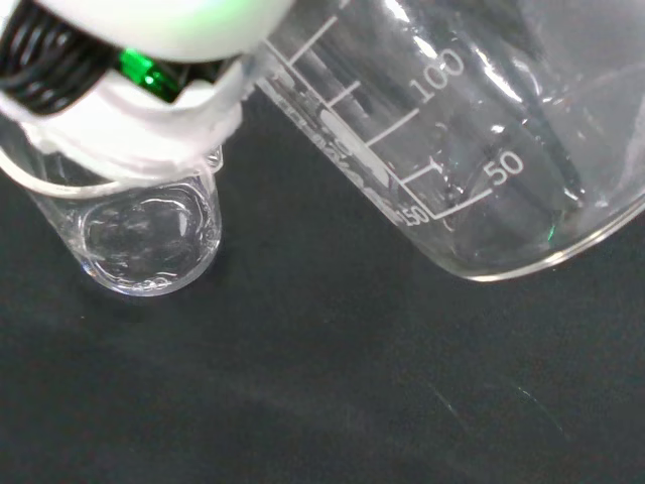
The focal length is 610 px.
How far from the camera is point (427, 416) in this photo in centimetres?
25.7

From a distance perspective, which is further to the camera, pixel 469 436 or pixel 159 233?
pixel 469 436

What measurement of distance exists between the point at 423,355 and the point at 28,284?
172mm

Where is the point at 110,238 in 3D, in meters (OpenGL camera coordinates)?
(-0.074, 0.002, -0.214)

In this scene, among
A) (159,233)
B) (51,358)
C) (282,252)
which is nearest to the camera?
(159,233)

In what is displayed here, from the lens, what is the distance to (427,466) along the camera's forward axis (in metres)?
0.249

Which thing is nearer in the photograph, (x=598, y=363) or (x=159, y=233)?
(x=159, y=233)

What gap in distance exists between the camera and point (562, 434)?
26.0 cm

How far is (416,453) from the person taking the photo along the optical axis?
251mm

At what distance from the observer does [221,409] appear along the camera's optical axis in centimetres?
25.0

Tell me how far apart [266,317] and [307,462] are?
6.2 cm

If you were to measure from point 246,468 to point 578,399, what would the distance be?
143 millimetres

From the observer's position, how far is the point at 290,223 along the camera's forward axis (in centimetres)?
29.0

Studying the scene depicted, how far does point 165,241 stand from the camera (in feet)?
0.763

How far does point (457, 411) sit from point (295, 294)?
0.278 ft

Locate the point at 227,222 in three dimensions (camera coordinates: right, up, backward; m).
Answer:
(-0.046, 0.010, -0.287)

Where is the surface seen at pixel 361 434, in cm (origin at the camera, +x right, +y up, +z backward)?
(1.5, -7.8, -25.2)

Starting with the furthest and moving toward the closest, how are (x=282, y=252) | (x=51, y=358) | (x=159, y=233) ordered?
(x=282, y=252) > (x=51, y=358) > (x=159, y=233)

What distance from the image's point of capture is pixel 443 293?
0.282 metres

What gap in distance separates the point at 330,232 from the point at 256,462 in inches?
4.20

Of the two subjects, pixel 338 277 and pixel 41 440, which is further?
pixel 338 277

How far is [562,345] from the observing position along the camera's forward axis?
27.7cm

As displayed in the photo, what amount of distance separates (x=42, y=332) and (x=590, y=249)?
0.822 feet
